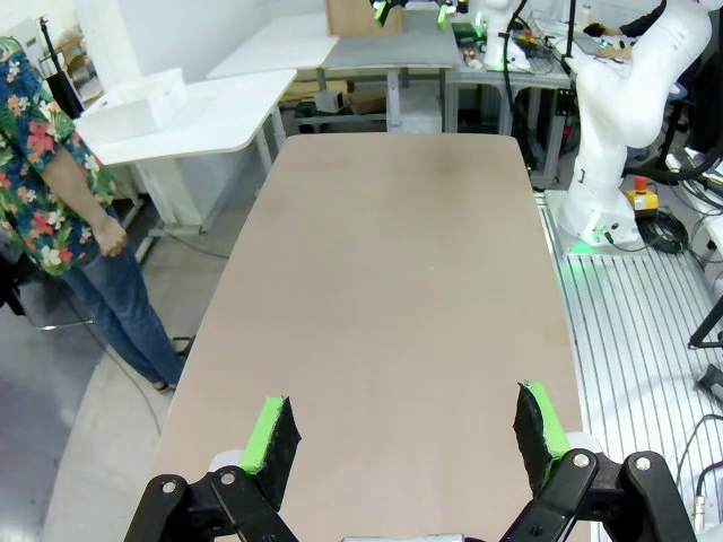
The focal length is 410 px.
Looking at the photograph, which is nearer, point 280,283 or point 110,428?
point 280,283

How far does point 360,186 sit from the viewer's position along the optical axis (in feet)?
2.886

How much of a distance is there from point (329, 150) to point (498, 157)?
41.9 cm

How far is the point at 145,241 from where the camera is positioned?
2.286m

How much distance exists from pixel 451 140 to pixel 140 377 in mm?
1638

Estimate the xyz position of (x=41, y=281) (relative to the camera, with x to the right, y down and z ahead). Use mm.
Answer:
(-2149, 7, 2129)

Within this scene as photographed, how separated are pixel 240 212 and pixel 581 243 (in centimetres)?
197.9

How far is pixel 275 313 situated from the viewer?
0.672 metres

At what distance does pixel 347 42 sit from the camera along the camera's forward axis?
2.014 meters

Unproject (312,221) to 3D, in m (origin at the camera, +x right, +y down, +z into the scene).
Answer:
(-0.105, -0.119, 0.820)

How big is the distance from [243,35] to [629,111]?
266.9 centimetres

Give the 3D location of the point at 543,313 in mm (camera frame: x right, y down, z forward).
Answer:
(289, 53, 618)

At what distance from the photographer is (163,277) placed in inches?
82.32

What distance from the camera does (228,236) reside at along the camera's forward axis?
7.358 ft

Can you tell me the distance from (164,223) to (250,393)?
7.091 feet

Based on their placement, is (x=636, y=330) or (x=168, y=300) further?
(x=168, y=300)

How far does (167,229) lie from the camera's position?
7.713ft

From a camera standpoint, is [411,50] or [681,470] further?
[411,50]

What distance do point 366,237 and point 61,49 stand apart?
260.3cm

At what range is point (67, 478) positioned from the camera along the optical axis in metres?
1.332

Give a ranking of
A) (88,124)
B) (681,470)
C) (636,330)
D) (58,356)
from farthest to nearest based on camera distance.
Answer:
(58,356), (88,124), (636,330), (681,470)

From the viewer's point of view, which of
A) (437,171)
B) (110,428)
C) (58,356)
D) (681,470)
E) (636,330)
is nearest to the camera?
(681,470)

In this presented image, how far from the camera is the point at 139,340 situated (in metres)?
1.289
